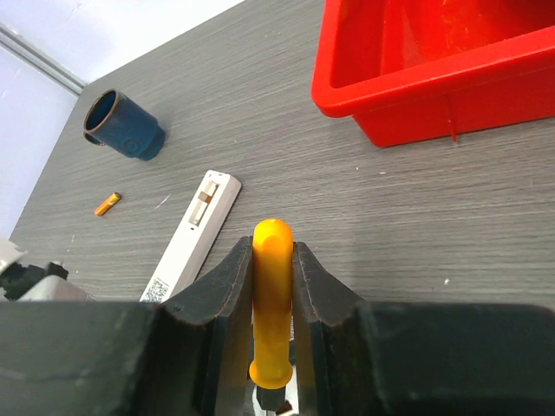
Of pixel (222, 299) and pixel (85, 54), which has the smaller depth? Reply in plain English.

Closer: pixel (222, 299)

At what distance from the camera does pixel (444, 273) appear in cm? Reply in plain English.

I'd say 20.3 cm.

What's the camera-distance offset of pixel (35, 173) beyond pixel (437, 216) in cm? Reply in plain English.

About 48.5 cm.

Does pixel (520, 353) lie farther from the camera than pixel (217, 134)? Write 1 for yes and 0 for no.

0

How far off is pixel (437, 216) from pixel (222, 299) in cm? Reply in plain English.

Straight line: 18.0 cm.

